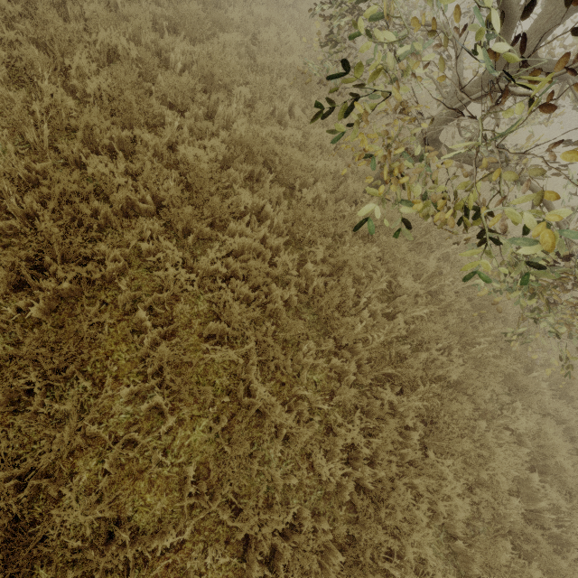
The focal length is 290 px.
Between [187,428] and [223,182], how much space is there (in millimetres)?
3895

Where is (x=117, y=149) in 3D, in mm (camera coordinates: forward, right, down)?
(4469, -2646, -2158)

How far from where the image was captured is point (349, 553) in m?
3.26

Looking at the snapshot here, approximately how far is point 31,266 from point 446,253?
7.18 m

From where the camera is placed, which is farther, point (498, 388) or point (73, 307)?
point (498, 388)

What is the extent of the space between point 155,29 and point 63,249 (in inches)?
237

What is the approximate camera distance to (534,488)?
15.1ft

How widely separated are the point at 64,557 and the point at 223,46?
946 centimetres

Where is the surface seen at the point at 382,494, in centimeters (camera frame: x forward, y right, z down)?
(354, 115, 252)

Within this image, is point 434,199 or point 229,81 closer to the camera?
point 434,199

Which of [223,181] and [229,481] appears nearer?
[229,481]

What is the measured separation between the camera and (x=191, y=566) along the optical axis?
2846mm

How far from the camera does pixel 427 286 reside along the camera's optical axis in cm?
559

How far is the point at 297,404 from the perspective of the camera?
387cm

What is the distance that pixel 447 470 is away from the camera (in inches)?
143

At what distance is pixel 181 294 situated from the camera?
400 centimetres

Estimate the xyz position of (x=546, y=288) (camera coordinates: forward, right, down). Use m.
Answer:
(3.94, 3.52, -0.01)

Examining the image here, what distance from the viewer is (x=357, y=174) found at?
6.72 meters

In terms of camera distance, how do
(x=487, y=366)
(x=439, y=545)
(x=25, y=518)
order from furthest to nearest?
(x=487, y=366)
(x=439, y=545)
(x=25, y=518)

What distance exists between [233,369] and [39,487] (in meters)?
2.10

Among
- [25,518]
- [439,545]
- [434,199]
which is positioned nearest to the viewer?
[434,199]

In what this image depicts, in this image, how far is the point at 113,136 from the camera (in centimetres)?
439

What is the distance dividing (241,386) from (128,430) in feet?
4.15
